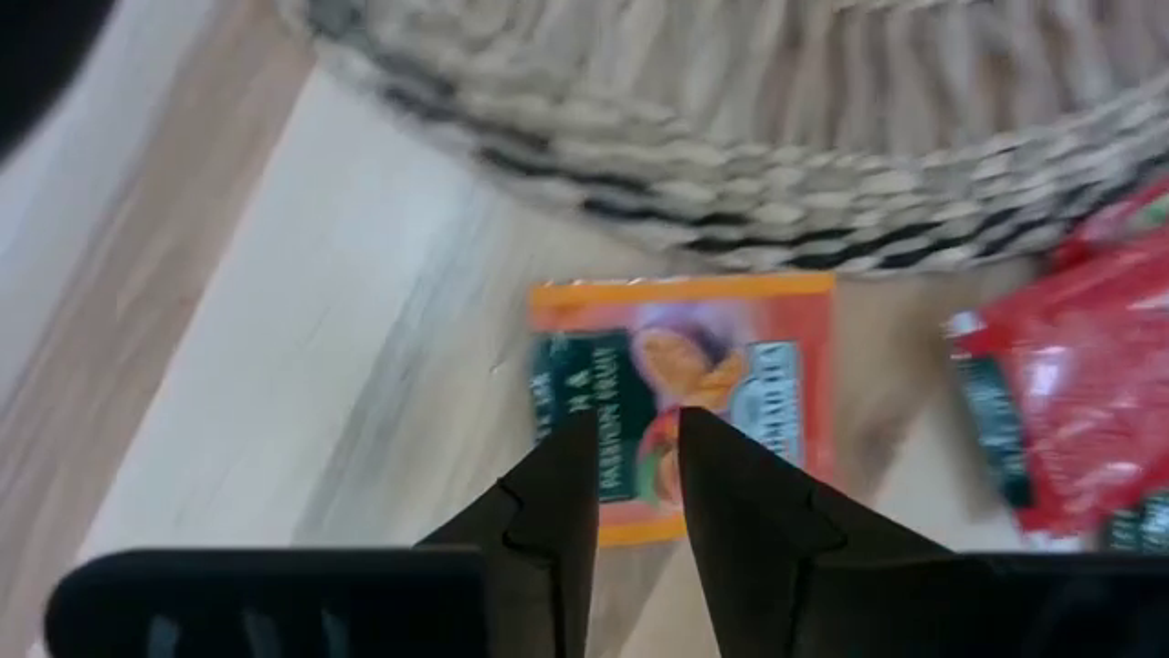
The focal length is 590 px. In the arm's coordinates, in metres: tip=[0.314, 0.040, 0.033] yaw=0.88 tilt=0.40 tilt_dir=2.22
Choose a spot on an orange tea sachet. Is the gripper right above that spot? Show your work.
Orange tea sachet: at (685, 373)
Where the gripper would land: (616, 418)
Error right in the image ≈ 0.017 m
Error up in the image ≈ 0.010 m
Image right, in the arm's axes = (cos(yaw), sin(yaw)) = (cos(0.88), sin(0.88)) = (0.637, 0.771)
Image up, in the arm's axes = (-sin(yaw), cos(yaw)) = (-0.771, 0.637)
Move = error right · image right + error up · image up = 0.017 · (0.637, 0.771) + 0.010 · (-0.771, 0.637) = (0.003, 0.019) m
Target = tip + move = (0.314, 0.040) + (0.003, 0.019) = (0.317, 0.059) m
Length of the move = √(0.003² + 0.019²) = 0.019 m
Lined up (within 0.02 m)? 0.019 < 0.02, so yes
